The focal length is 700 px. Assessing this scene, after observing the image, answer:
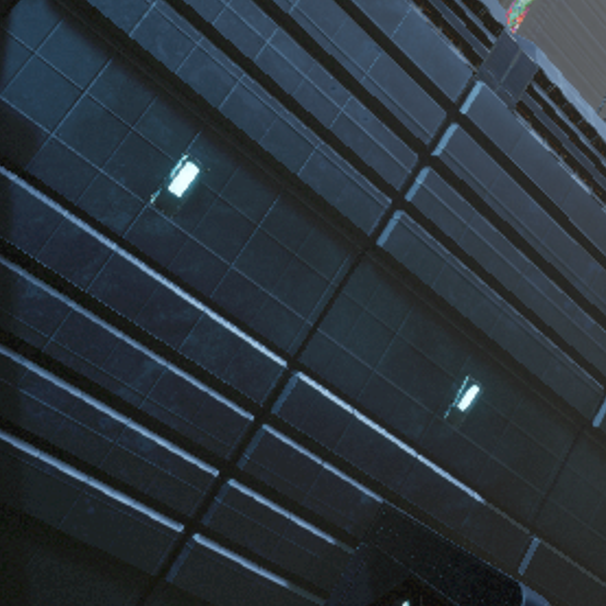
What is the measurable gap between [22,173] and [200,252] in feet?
8.40

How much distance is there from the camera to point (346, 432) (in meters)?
11.3

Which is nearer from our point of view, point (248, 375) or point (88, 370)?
point (88, 370)

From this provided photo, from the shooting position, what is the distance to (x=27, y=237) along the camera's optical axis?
9.33 metres

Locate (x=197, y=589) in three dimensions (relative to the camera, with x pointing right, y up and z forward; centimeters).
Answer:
(-151, -422, 1041)

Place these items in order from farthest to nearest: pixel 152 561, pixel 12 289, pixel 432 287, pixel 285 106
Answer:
1. pixel 432 287
2. pixel 285 106
3. pixel 152 561
4. pixel 12 289

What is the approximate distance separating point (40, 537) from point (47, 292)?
3337 mm

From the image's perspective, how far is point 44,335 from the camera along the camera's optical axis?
9.46 meters

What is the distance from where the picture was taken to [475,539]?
12.4 metres

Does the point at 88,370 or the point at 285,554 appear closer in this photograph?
the point at 88,370

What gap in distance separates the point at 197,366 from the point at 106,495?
7.04 ft

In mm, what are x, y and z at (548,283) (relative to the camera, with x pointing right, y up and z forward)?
(4592, 357, 12751)

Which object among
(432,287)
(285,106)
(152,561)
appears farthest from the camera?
(432,287)

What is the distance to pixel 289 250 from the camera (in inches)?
432

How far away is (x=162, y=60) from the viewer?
9895mm

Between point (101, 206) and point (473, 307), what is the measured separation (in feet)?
20.8

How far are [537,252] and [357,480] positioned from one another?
526cm

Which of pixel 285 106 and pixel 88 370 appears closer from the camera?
pixel 88 370

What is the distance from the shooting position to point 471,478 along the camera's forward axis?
12.5 meters

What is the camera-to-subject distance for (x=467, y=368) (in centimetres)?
1238

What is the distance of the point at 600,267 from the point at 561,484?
430 centimetres

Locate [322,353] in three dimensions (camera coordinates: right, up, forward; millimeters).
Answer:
(350, -819, 11264)

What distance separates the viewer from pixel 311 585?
11163 mm
